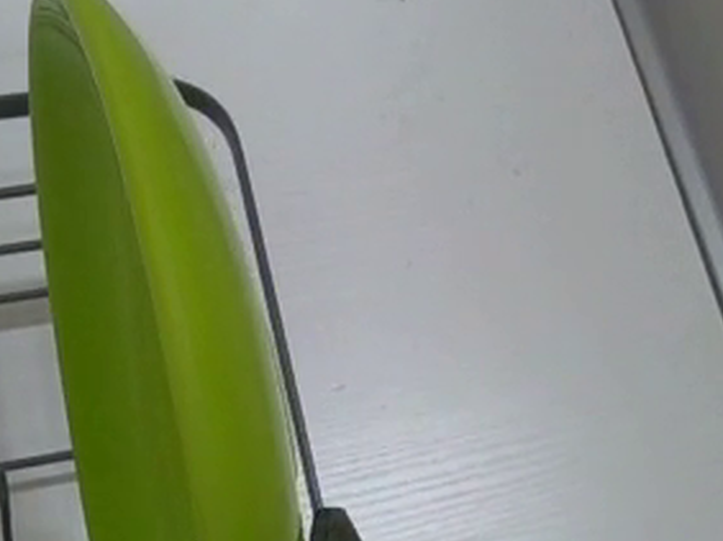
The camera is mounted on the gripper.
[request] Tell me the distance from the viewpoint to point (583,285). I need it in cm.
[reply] 41.3 cm
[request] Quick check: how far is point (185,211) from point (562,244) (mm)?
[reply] 321 mm
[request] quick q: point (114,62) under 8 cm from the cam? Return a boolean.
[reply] False
